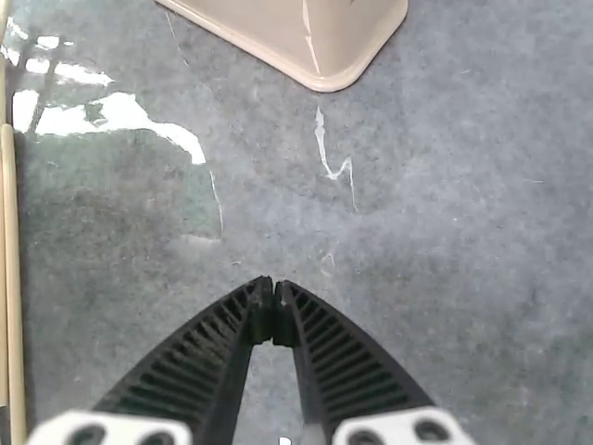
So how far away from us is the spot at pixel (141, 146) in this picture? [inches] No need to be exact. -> 9 inches
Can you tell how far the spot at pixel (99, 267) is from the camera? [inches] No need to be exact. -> 8 inches
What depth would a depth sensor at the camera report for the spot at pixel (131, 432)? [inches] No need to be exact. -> 3 inches
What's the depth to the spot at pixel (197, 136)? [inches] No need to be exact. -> 9 inches
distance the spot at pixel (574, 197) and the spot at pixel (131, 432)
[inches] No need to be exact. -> 7 inches
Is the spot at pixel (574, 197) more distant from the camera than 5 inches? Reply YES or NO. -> YES
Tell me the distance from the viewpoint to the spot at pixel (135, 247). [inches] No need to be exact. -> 8 inches
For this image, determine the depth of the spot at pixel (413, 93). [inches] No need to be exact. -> 8 inches
